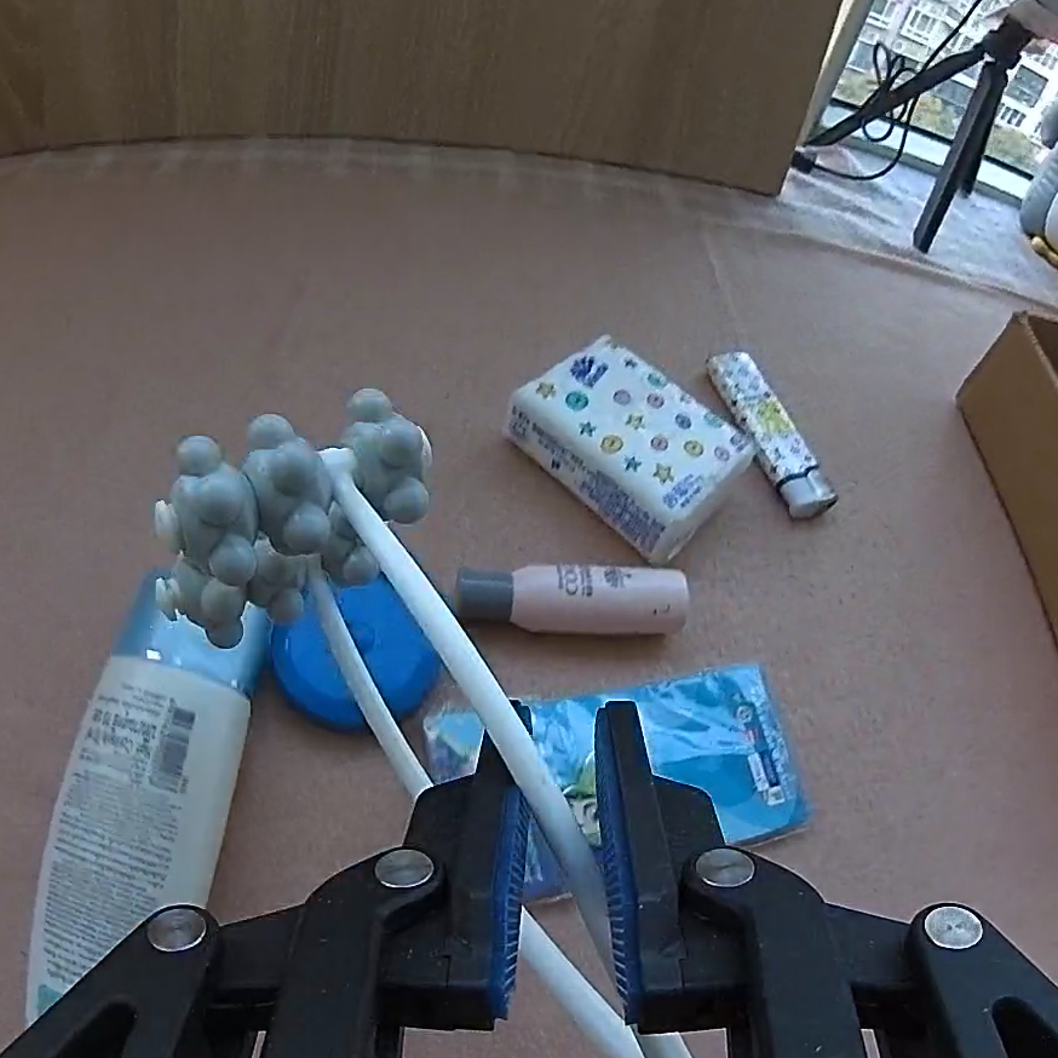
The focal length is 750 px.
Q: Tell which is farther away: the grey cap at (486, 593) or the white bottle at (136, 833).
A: the grey cap
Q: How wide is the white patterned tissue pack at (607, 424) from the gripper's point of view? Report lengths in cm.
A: about 7.5cm
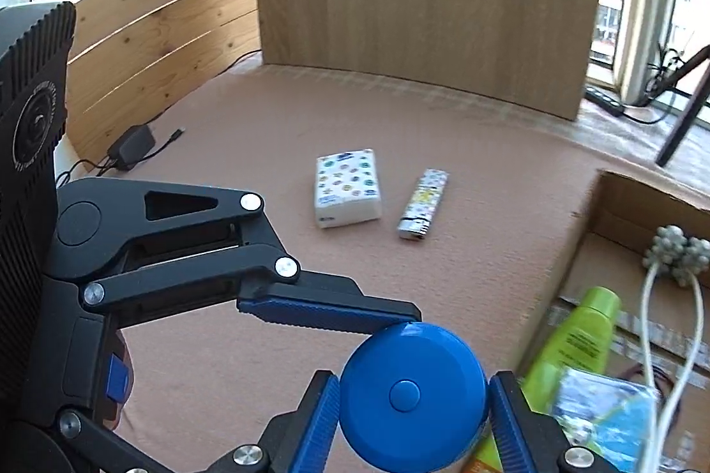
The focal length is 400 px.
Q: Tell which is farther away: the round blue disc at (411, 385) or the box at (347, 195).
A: the box
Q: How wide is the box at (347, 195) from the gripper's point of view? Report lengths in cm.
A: about 5.3cm
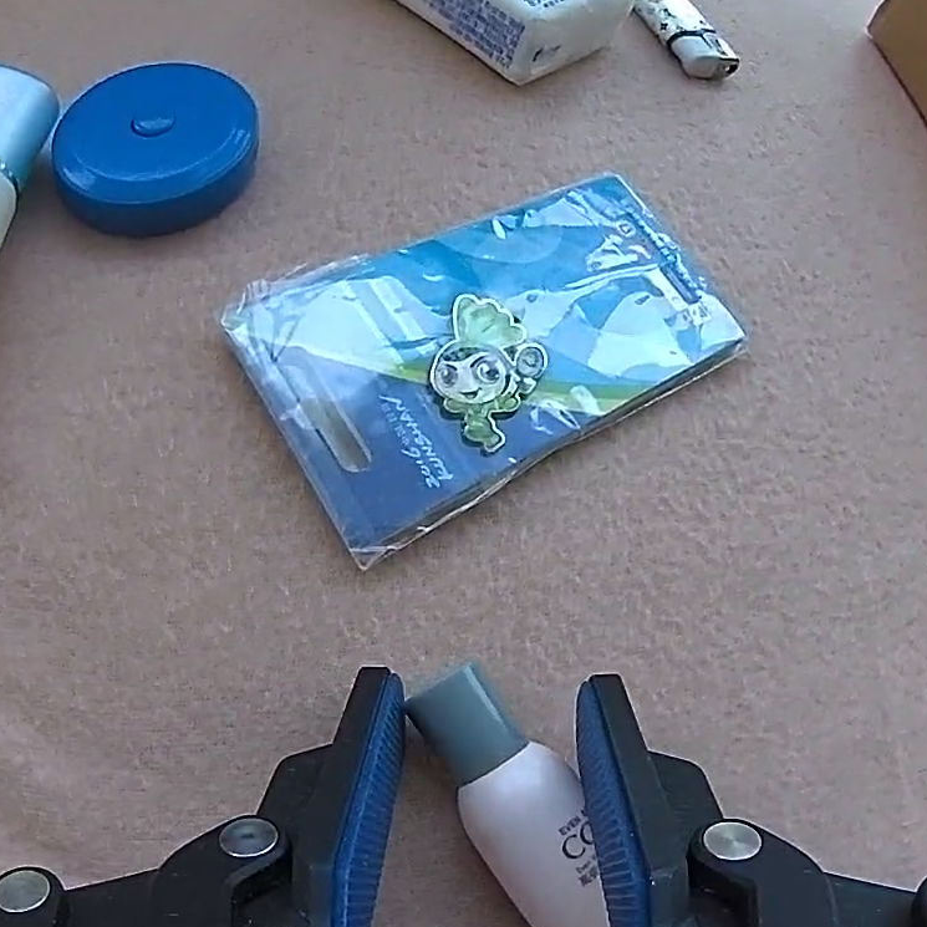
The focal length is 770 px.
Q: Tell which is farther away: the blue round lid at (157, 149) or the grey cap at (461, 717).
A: the blue round lid
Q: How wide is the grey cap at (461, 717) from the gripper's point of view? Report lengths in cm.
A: about 1.3cm
